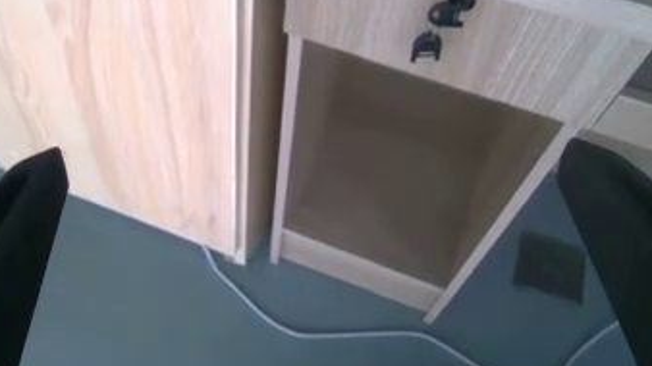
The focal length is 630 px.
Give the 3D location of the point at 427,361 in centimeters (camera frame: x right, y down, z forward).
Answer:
(16.1, 28.9, 104.4)

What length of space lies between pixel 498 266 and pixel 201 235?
52.7cm

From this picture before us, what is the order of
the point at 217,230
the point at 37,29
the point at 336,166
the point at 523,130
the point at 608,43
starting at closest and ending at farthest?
the point at 608,43 < the point at 37,29 < the point at 523,130 < the point at 217,230 < the point at 336,166

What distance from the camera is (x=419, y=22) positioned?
1.779 ft

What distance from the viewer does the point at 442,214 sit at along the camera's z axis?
3.374 ft

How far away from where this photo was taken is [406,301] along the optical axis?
3.467 feet

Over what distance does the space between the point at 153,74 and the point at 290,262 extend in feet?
1.672

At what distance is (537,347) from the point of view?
3.544 ft

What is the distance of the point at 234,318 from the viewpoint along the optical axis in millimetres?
1041

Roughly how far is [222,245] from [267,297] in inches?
5.71

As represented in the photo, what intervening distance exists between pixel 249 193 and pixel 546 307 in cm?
57.4

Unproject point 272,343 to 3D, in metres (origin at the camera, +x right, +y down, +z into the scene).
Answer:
(-0.086, 0.263, 1.025)

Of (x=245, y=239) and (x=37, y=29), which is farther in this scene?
(x=245, y=239)

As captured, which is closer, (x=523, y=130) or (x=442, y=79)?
(x=442, y=79)

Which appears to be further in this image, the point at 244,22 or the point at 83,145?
the point at 83,145

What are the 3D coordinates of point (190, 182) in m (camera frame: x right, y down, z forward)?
(-0.184, 0.000, 0.849)

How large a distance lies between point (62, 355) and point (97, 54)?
53.4 cm

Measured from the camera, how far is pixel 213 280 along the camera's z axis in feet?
3.517

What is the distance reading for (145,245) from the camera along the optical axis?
3.576 feet

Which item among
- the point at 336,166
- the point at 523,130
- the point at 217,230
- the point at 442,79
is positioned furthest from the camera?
the point at 336,166

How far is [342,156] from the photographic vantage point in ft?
3.480

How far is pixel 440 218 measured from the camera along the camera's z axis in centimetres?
102.3

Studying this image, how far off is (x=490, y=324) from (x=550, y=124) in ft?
1.698
